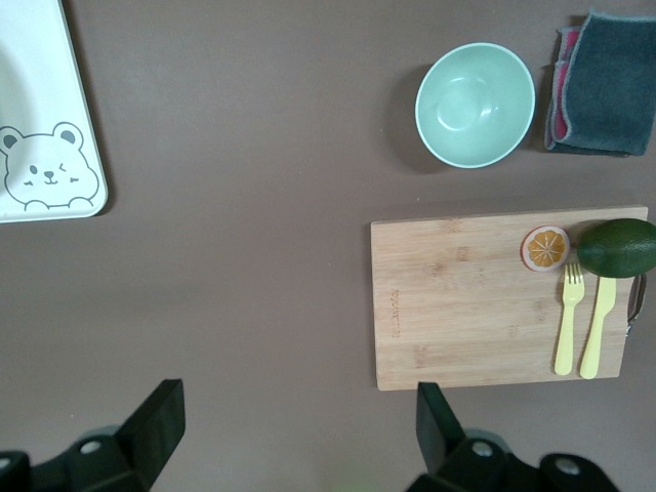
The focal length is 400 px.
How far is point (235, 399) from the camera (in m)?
0.571
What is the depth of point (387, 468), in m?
0.603
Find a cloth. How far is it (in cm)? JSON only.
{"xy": [604, 82], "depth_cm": 42.3}
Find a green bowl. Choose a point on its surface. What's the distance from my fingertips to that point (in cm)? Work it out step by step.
Where the fingertips would meet: at (304, 392), depth: about 16.4 cm
Green bowl: at (475, 104), depth: about 43.7 cm
Ahead = object depth - fingertip depth = 43.7 - 16.4 = 27.3 cm
Right of the fingertips: about 17.1 cm
Down from the fingertips: about -21.9 cm
Distance = sqrt(ahead^2 + right^2 + down^2) = sqrt(27.3^2 + 17.1^2 + (-21.9)^2) = 39.0 cm
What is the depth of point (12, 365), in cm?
56.1
